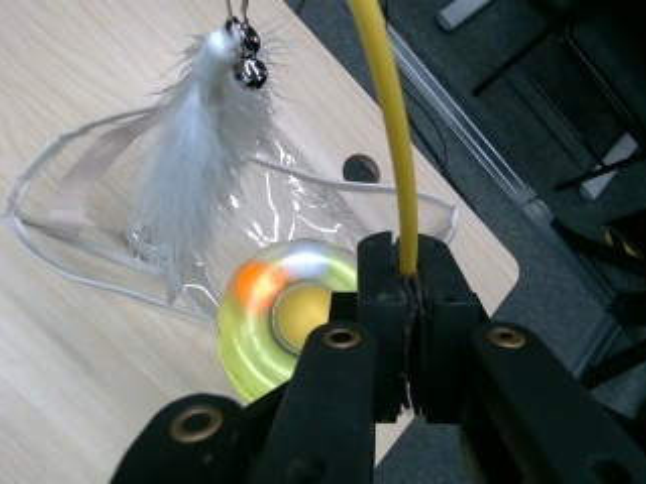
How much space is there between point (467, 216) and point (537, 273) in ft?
2.918

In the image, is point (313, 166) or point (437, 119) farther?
point (437, 119)

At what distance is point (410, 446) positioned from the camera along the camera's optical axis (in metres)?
1.126

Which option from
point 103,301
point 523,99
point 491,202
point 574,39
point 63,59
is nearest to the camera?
point 103,301

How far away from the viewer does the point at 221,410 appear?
60mm

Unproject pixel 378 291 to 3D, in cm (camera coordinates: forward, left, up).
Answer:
(8.3, -1.1, -0.9)

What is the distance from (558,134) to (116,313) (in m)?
1.478

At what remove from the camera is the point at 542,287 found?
130.7 cm

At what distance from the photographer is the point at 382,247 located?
0.112m

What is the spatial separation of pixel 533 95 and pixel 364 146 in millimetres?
1172

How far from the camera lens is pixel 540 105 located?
56.64 inches

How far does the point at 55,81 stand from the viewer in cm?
48.1

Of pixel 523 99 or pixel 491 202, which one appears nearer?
pixel 491 202

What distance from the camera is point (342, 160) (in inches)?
21.43

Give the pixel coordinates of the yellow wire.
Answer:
(388, 122)

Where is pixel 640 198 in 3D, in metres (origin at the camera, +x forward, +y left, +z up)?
(1.475, -1.141, 0.156)

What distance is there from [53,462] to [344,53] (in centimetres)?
118.2

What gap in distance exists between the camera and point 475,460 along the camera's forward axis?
0.068m
